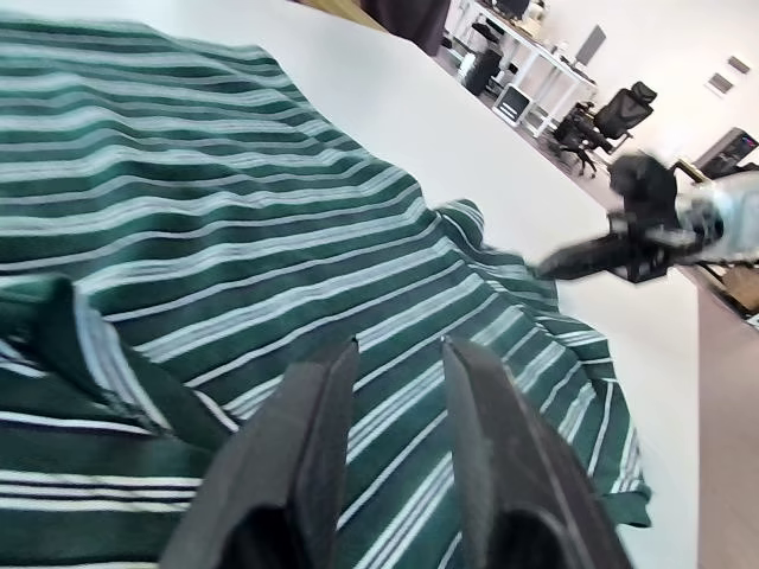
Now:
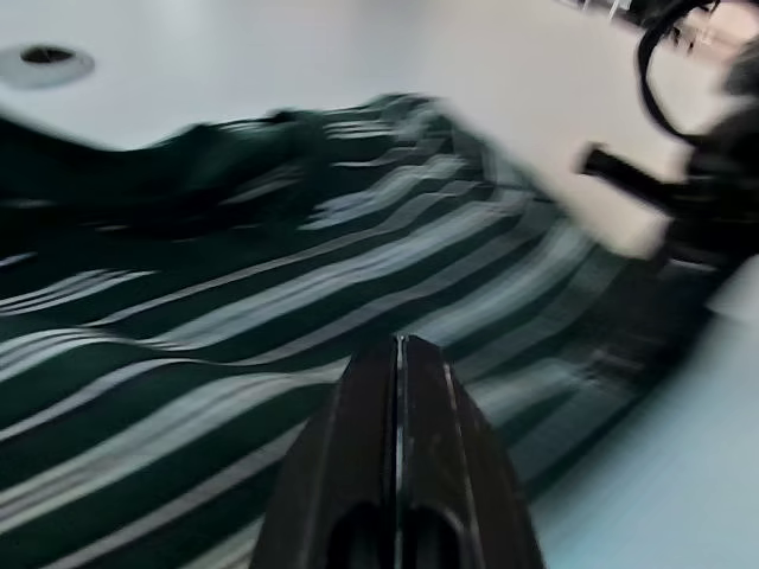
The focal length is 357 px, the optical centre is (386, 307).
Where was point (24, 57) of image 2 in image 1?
out of view
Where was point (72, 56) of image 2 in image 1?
out of view
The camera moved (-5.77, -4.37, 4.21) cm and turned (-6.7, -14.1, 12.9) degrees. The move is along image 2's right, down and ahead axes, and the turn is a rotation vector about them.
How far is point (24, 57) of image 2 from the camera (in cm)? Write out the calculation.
Same point in image 1: out of view, so can't triangulate
Estimated depth: about 21.0 cm
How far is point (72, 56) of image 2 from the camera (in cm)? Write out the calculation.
Same point in image 1: out of view, so can't triangulate
Estimated depth: about 21.8 cm
